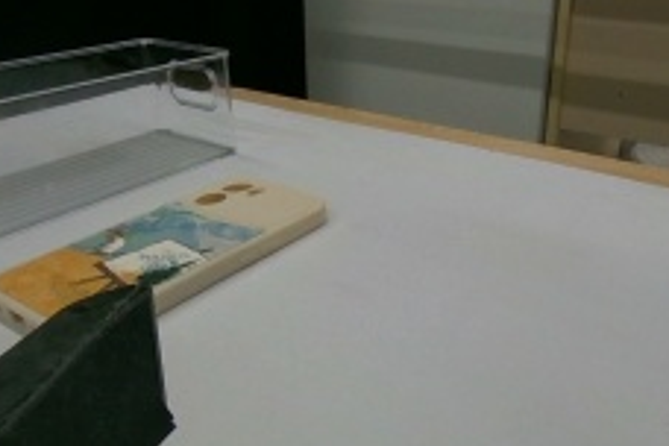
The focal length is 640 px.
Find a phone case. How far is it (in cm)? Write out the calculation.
Pixel: (200, 236)
Endpoints: (7, 322), (314, 196)
Size in pixels = √((314 - 7)² + (322 - 196)²) = 332 px
Physical size ≈ 17.0 cm
Distance = focal length · physical size / size in pixels = 640 · 17.0 / 332 = 32.8 cm
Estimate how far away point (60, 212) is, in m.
0.388
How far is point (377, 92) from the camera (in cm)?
177.2
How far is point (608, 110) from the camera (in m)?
1.474
